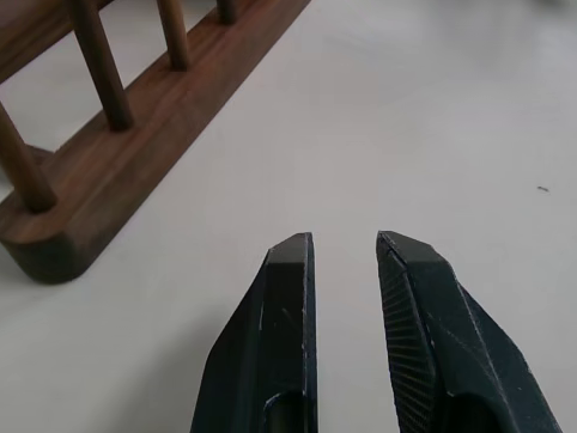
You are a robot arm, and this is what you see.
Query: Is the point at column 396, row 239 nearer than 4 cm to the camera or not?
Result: No.
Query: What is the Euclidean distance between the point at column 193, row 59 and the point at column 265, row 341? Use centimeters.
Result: About 13.9 cm.
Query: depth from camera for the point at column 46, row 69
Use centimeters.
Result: About 20.7 cm.
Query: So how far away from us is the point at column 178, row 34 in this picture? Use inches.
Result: About 6.4 in.
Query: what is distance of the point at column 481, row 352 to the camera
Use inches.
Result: About 2.5 in.
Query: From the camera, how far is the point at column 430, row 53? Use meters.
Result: About 0.209 m.
